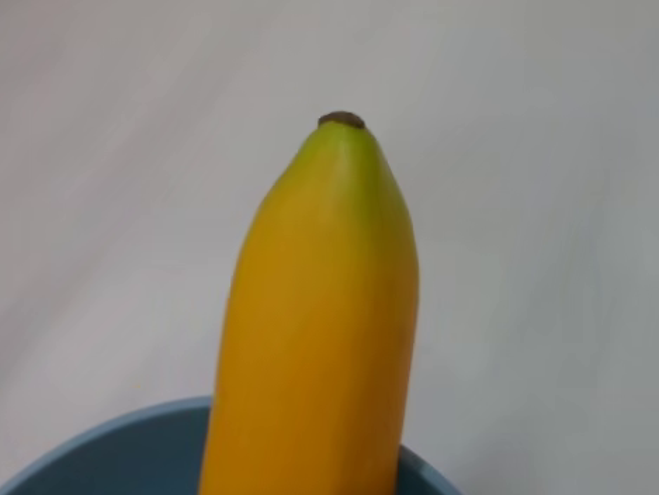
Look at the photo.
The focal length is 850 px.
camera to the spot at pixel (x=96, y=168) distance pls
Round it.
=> Approximately 43 cm.
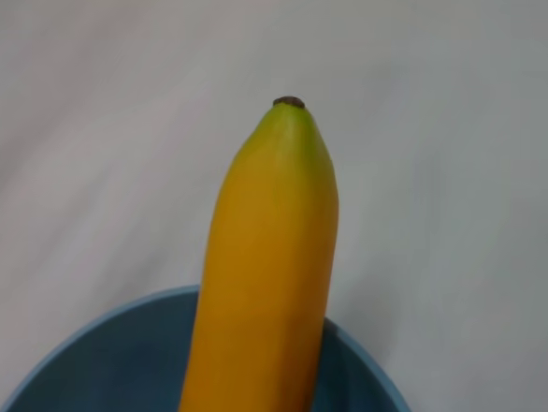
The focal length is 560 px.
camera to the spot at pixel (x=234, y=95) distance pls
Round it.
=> Approximately 34 cm.
